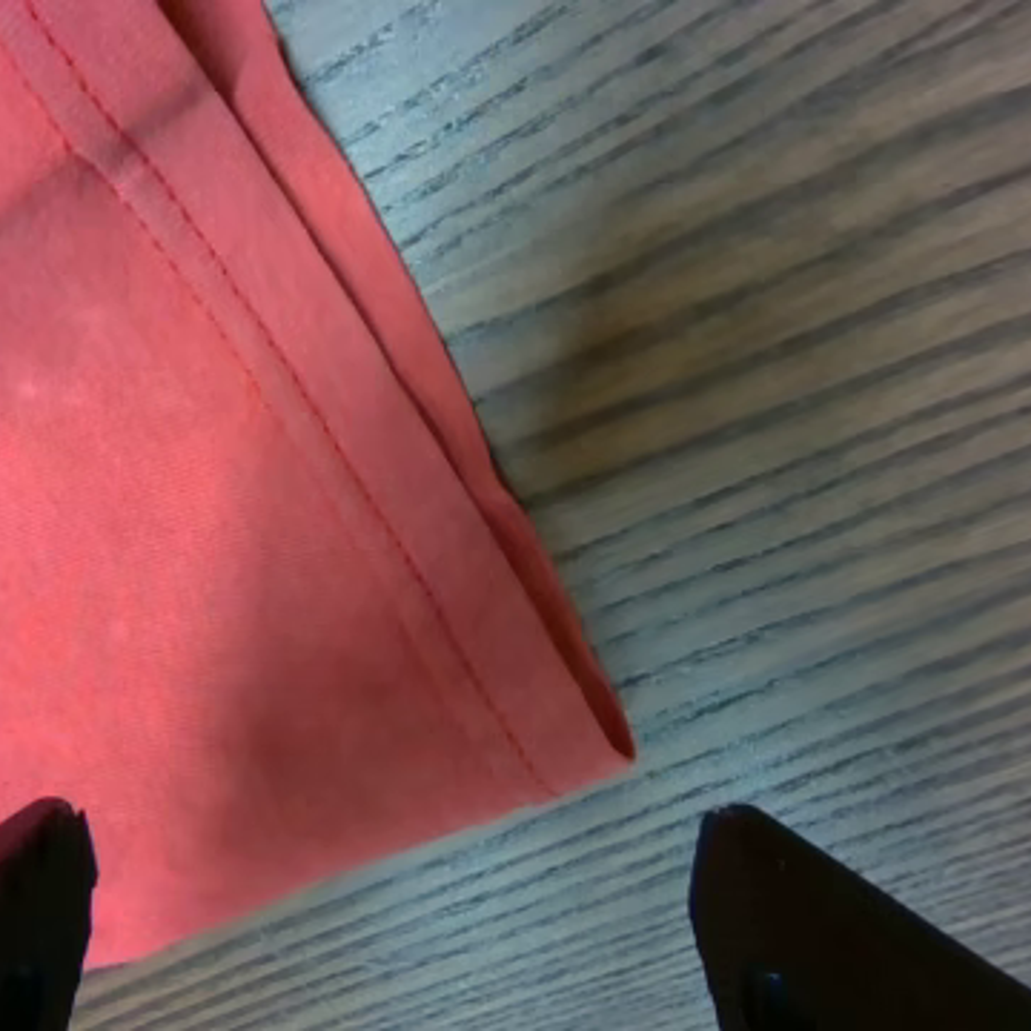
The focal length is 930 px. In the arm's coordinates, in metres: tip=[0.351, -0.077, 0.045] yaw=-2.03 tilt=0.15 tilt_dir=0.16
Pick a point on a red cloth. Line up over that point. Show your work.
Red cloth: at (1, 511)
Where the gripper would land: (420, 635)
Error right in the picture ~ -0.067 m
Error up in the picture ~ 0.017 m
Picture right, in the arm's axes = (cos(yaw), sin(yaw)) = (cos(-2.03), sin(-2.03)) = (-0.443, -0.896)
Picture up, in the arm's axes = (-sin(yaw), cos(yaw)) = (0.896, -0.443)
Move = error right * picture right + error up * picture up = -0.067 * (-0.443, -0.896) + 0.017 * (0.896, -0.443) = (0.045, 0.053) m
Goal = tip + move = (0.351, -0.077) + (0.045, 0.053) = (0.396, -0.024) m
Distance to move = sqrt(0.045**2 + 0.053**2) = 0.070 m
Lined up before moving (within 0.02 m)? 0.070 >= 0.02, so no
